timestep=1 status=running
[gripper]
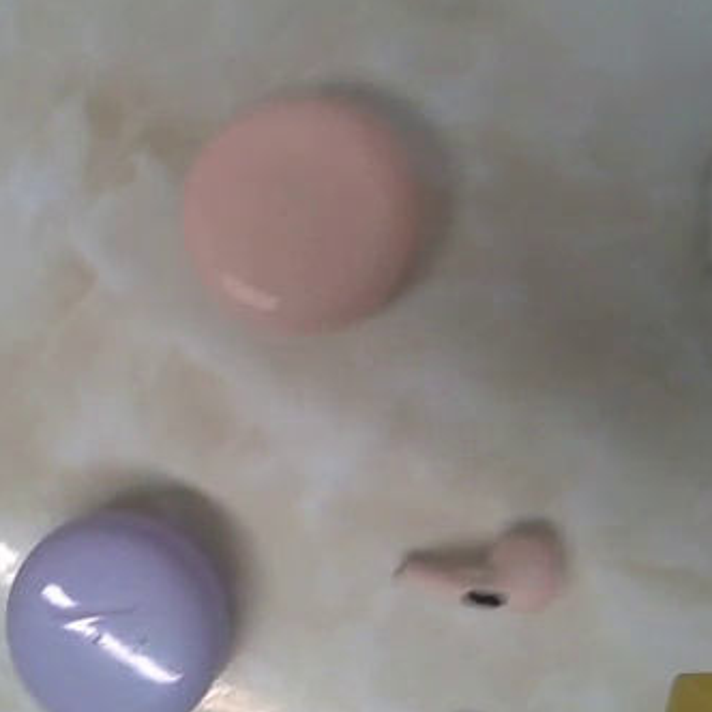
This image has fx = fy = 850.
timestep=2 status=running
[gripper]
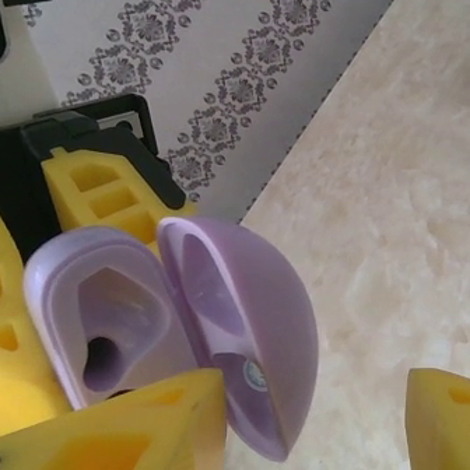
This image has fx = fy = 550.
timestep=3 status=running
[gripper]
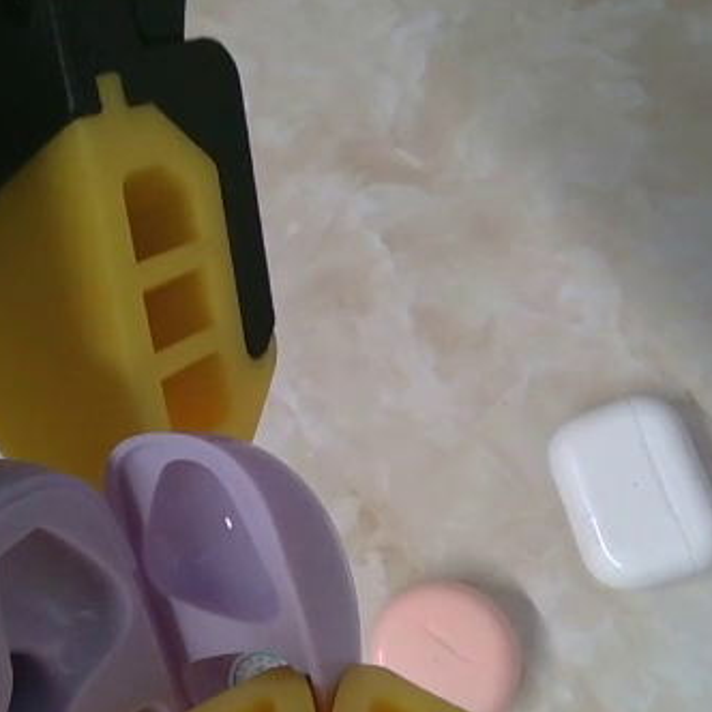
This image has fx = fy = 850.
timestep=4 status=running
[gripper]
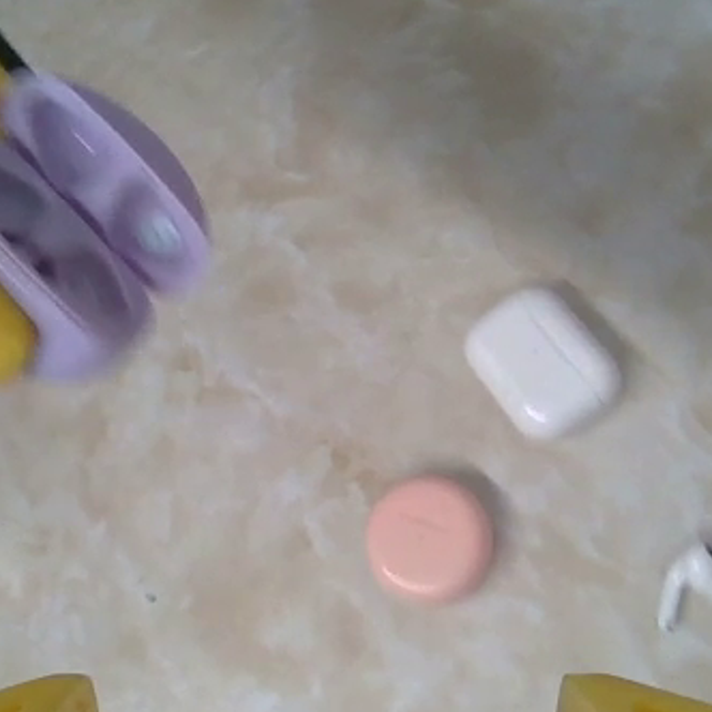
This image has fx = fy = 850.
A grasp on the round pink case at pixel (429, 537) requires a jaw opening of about 4.8 cm.
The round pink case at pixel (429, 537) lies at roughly 31.3 cm from the camera.
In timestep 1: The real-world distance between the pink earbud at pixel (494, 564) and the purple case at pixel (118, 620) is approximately 8.0 cm.
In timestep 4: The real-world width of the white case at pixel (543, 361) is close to 5.7 cm.
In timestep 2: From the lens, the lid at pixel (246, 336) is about 8.9 cm away.
